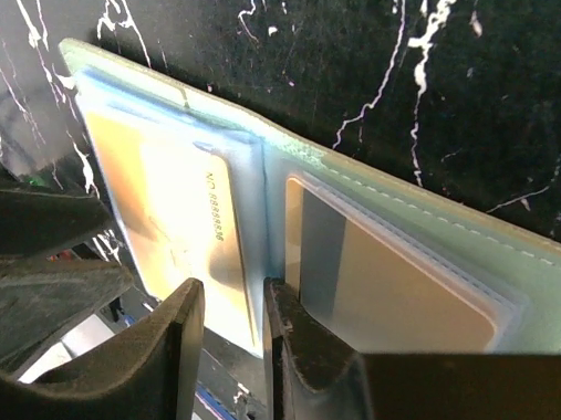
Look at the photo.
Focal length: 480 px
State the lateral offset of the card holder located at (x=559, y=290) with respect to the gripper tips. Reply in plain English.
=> Close to 6 cm right.
